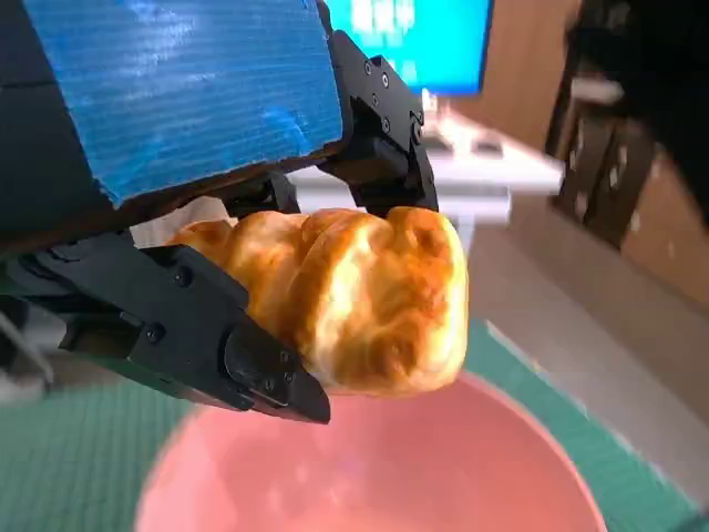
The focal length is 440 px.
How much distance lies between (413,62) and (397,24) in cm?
9.9

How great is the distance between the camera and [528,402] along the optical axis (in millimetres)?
385

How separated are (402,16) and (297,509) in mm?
1099

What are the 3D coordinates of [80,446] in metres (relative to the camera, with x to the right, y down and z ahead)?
(-0.193, 0.125, 0.304)

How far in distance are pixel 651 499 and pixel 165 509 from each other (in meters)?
0.323

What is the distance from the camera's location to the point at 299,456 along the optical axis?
0.260m

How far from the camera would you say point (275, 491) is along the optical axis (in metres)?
0.245

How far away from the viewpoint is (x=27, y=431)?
310mm

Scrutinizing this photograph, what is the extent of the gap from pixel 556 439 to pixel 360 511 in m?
0.182

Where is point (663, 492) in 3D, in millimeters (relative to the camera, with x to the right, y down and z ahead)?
(224, 162, 311)

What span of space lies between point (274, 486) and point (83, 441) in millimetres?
160

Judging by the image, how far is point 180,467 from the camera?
0.640ft

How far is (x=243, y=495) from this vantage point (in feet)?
0.744

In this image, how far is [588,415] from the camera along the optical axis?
378mm

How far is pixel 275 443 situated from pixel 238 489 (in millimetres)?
32

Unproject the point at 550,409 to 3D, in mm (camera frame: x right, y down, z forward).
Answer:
(174, 124, 380)

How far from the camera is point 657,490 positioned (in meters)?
0.313

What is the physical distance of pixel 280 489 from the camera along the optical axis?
0.814 feet
